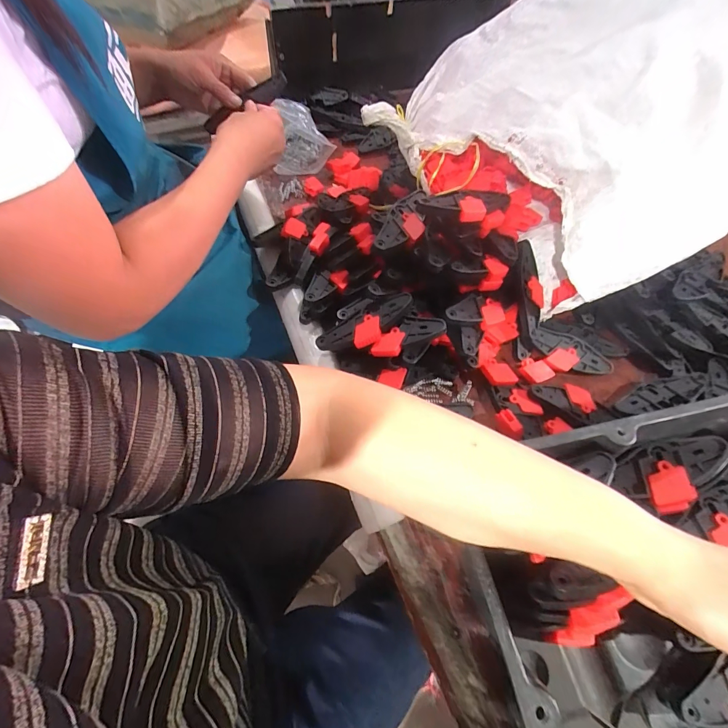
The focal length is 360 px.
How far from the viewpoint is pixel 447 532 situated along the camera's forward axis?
0.238 m

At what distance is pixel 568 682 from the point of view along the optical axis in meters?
0.318

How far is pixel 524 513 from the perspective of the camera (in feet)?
0.683

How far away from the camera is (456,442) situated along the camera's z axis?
0.224 m

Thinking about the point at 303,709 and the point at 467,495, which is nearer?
the point at 467,495

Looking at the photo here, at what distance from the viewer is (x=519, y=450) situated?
0.739 ft

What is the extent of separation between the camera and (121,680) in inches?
6.56

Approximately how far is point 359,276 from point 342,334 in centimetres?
9.0

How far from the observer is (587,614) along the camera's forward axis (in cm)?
27.6

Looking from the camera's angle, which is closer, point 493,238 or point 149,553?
point 149,553

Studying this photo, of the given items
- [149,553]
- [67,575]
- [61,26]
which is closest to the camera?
[67,575]

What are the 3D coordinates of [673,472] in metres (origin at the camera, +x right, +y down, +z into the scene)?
(0.274, 0.096, 0.320)

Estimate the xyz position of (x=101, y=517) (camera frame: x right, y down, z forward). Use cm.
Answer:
(-13.3, 7.8, 18.4)

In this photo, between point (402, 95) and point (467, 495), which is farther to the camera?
point (402, 95)

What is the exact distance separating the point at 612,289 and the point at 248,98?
53.1 centimetres

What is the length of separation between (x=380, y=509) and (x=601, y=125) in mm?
488

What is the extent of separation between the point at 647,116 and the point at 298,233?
44.1 centimetres

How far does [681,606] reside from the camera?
0.591 ft

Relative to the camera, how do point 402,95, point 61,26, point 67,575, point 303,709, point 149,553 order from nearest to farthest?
point 67,575
point 149,553
point 61,26
point 303,709
point 402,95

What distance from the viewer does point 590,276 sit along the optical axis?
1.367 ft

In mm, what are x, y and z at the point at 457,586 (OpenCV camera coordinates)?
(94, 222, 361)

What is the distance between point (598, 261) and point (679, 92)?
212 mm

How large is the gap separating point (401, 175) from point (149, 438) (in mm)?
618
